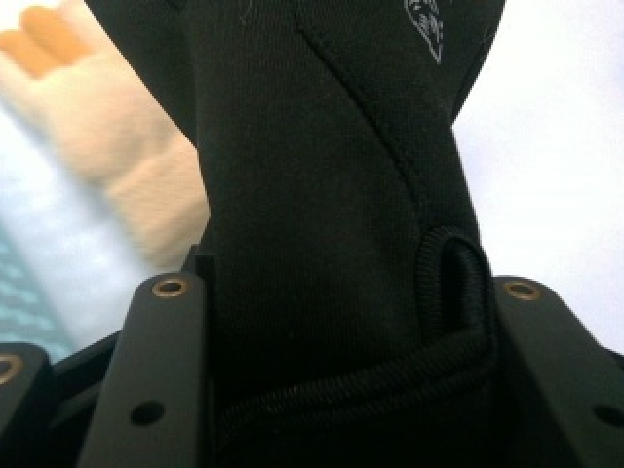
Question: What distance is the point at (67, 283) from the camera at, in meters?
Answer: 0.207 meters

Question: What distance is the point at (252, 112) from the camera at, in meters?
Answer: 0.077 meters

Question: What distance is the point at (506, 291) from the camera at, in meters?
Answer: 0.081 meters

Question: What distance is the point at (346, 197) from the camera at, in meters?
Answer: 0.075 meters

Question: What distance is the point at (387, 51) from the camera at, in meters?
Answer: 0.080 meters

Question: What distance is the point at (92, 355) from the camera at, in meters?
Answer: 0.071 meters

